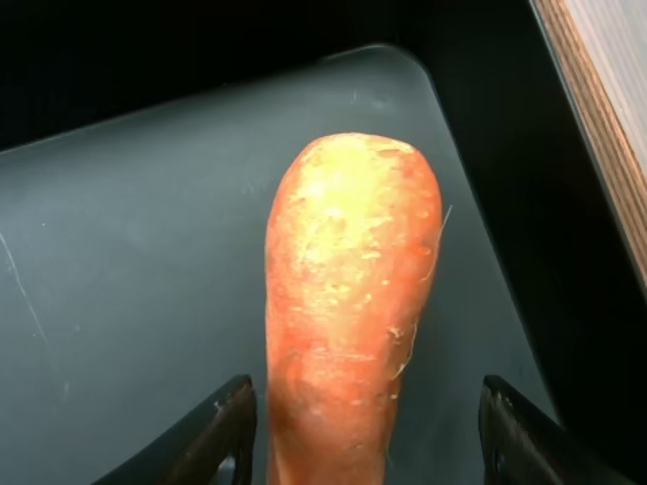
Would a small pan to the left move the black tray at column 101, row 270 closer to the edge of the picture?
no
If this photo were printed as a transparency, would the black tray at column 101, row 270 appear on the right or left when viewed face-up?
left
